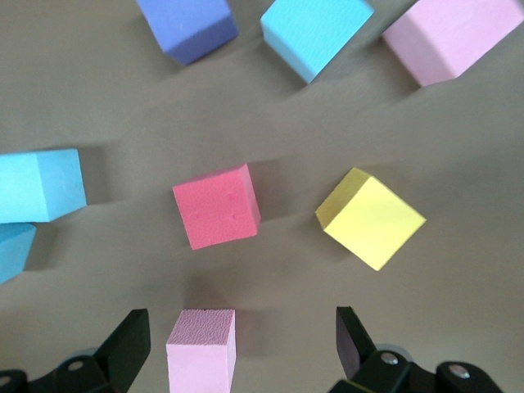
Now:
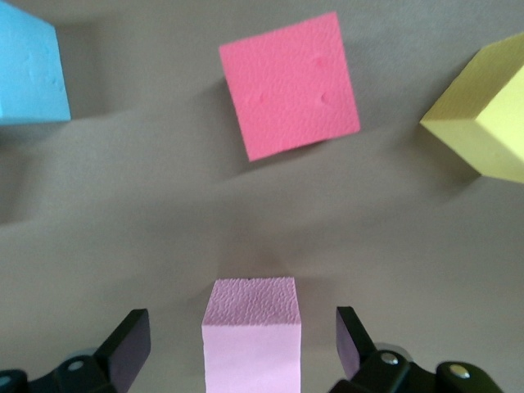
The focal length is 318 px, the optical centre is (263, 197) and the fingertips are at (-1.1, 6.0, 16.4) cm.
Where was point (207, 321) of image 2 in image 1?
[170, 341]
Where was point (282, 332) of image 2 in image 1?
[215, 350]
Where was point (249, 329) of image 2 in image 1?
[195, 347]
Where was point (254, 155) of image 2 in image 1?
[194, 247]
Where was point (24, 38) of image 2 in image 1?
[60, 167]
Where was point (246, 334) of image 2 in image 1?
[193, 351]
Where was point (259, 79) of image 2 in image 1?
[196, 205]
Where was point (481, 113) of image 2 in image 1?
[329, 225]
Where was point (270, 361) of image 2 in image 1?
[209, 368]
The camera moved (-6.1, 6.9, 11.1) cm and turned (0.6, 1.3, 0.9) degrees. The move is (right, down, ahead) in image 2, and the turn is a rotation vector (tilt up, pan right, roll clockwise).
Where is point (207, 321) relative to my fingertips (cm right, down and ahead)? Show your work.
Match in image 1: (170, 341)
Lens distortion: small
With the camera's turn undone = (170, 341) rotated by (-0.6, -1.3, -0.9) degrees = (164, 348)
Disparity in x = 164 − 207 = -43 px
Pixels from centre = 164 − 263 = -99 px
Depth = (focal length × move right − pixels from centre × move ahead) / disparity = (318 × (-6.1) − (-99) × 11.1) / (-43) = (-1939.8 − (-1098.9)) / (-43) = -840.9 / (-43) = 19.6 cm
Right of the camera = (x − centre x) × depth / focal length = (207 − 263) × 19.6 / 318 = -3.5 cm
Down from the camera = (y − centre y) × depth / focal length = (321 − 197) × 19.6 / 318 = 7.6 cm
Offset = (right, down, depth) − fingertips = (-3.5, 7.6, 19.6) − (-1.1, 6.0, 16.4) = (-2.4, 1.6, 3.2) cm
Between the fingers? no
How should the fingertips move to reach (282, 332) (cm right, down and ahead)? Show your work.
Match in image 1: (215, 350)
Lens distortion: small
With the camera's turn undone = (215, 350) rotated by (-0.6, -1.3, -0.9) degrees = (210, 355)
Disparity in x = 210 − 282 = -72 px
Pixels from centre = 210 − 263 = -53 px
Depth = (focal length × move right − pixels from centre × move ahead) / disparity = (318 × (-6.1) − (-53) × 11.1) / (-72) = (-1939.8 − (-588.3)) / (-72) = -1351.5 / (-72) = 18.8 cm
Right of the camera = (x − centre x) × depth / focal length = (282 − 263) × 18.8 / 318 = 1.1 cm
Down from the camera = (y − centre y) × depth / focal length = (332 − 197) × 18.8 / 318 = 8.0 cm
Offset = (right, down, depth) − fingertips = (1.1, 8.0, 18.8) − (-1.1, 6.0, 16.4) = (2.2, 2.0, 2.4) cm
Between the fingers? no
